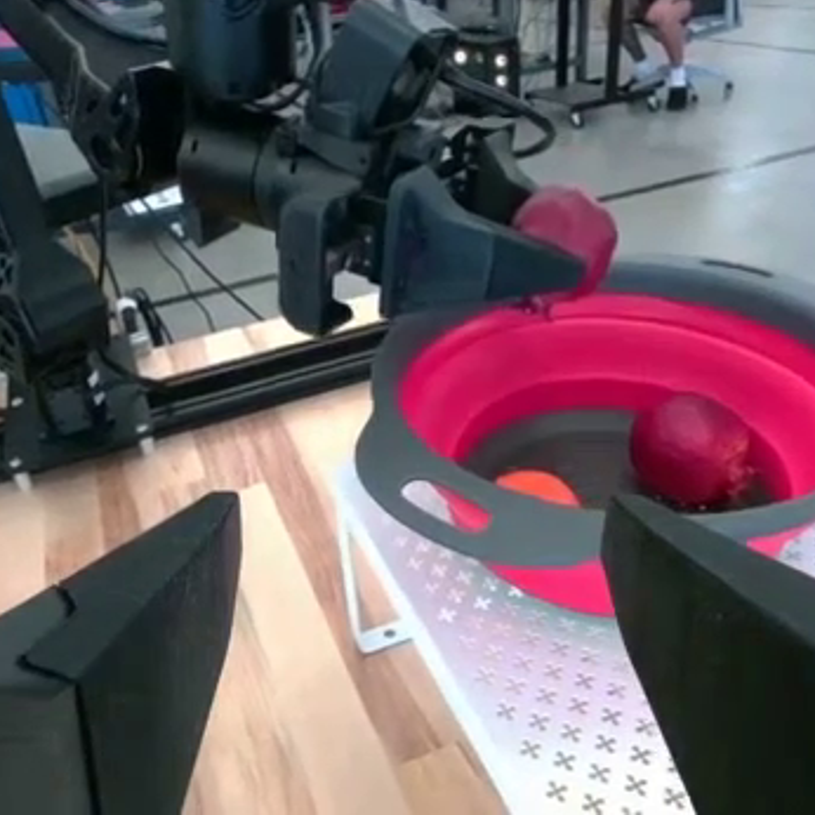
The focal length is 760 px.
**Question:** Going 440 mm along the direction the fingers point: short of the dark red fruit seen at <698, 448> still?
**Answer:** no

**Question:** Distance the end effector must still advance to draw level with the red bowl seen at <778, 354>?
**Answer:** approx. 228 mm

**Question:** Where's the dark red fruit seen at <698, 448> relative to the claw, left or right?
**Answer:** right

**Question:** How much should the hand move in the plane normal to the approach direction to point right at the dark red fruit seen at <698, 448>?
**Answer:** 141 mm to the right, 84 mm down

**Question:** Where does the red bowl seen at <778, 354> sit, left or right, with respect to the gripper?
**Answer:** right

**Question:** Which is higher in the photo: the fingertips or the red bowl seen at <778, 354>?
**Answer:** the red bowl seen at <778, 354>

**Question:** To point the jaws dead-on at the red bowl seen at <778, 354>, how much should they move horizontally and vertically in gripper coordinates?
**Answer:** 180 mm to the right, 48 mm down

